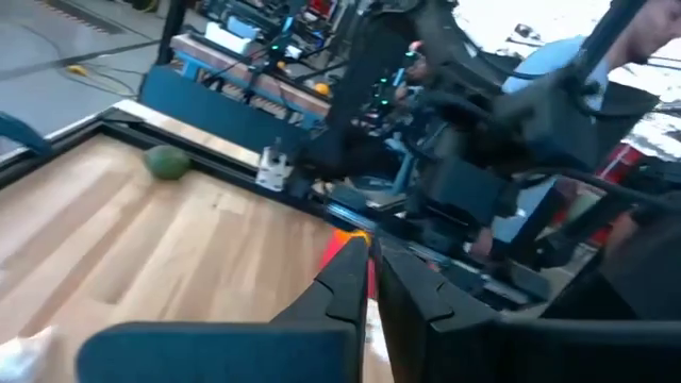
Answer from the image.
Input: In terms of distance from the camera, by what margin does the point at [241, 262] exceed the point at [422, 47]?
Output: about 95 millimeters
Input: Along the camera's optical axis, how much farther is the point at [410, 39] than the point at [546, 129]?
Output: about 287 millimeters
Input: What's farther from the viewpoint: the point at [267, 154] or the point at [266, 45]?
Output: the point at [266, 45]
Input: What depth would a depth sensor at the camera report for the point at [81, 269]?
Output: about 371 millimeters
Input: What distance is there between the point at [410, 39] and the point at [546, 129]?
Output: about 346 millimeters
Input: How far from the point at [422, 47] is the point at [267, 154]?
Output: about 479 millimeters
